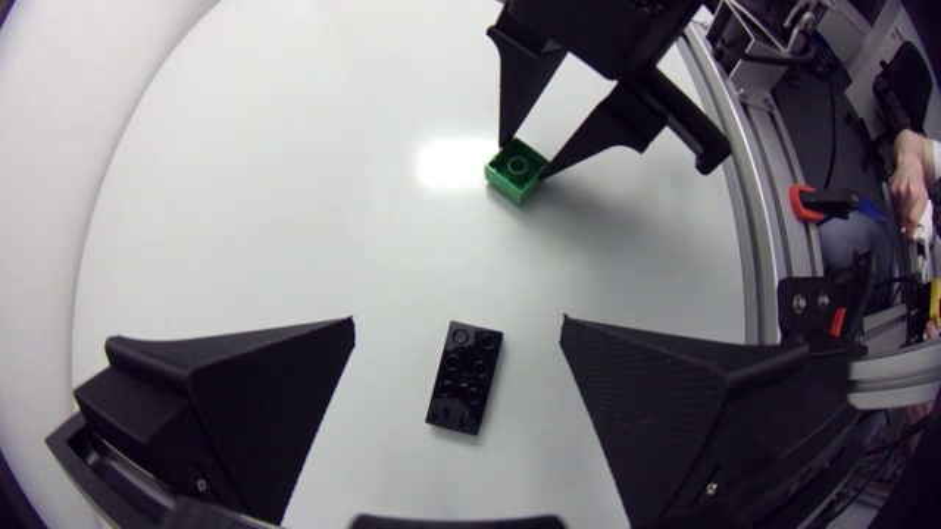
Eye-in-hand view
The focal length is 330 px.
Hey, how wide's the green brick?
roughly 3.4 cm
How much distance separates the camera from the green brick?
roughly 21.4 cm
